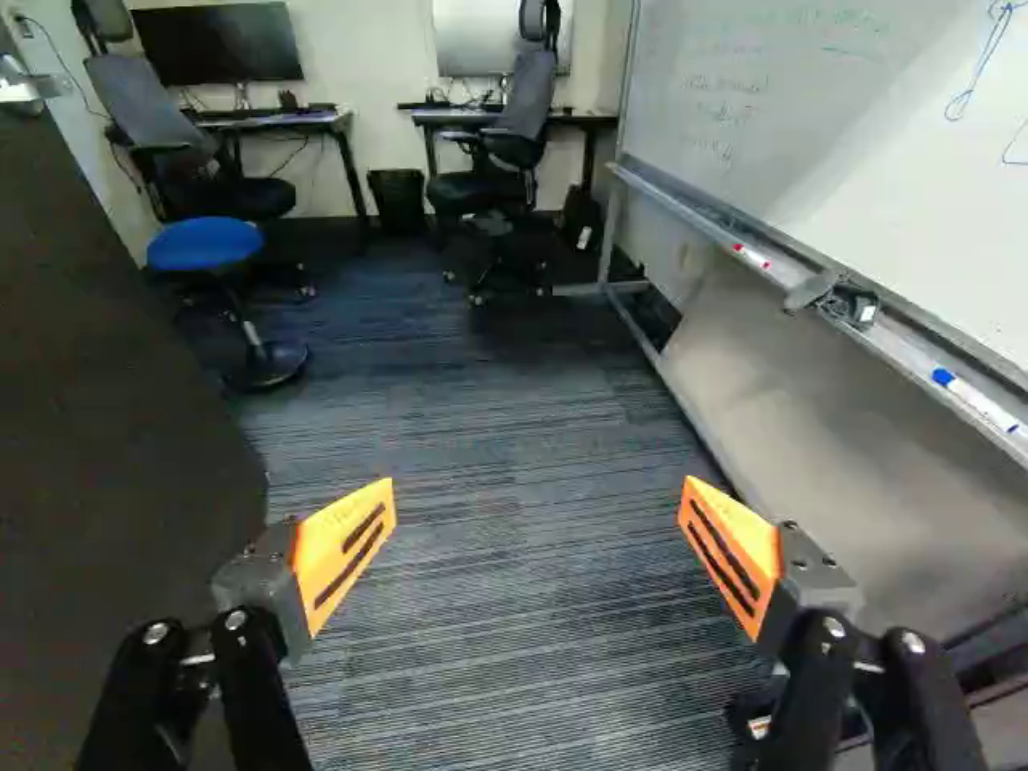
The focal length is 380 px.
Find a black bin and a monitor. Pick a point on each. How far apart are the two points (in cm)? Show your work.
Black bin: at (397, 188), depth ≈ 261.0 cm
Monitor: at (233, 40), depth ≈ 208.8 cm
Offset across the image ≈ 96.9 cm
Depth offset = 261.0 - 208.8 = 52.2 cm
Distance = √(offset across the image² + depth offset²) = √(96.9² + 52.2²) = 110.1 cm
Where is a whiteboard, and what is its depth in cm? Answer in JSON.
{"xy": [861, 127], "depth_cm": 63.3}
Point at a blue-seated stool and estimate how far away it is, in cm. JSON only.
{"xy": [204, 244], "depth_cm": 121.9}
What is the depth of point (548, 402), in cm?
149.7
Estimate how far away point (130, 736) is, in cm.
7.7
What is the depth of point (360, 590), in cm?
96.3
